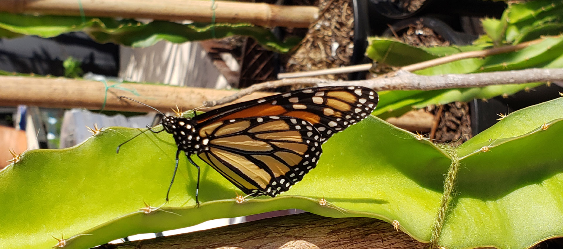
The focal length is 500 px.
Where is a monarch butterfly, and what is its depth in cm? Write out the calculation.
Location: (268, 135)
Edges: (117, 151), (374, 108)
Size in pixels = sqrt((374 - 117)^2 + (151 - 108)^2) = 261 px
True size: about 7.0 cm
Distance = focal length * true size / size in pixels = 500 * 7.0 / 261 = 13.4 cm
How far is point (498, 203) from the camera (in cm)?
13.3
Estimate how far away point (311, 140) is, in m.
0.132
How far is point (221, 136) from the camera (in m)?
0.138
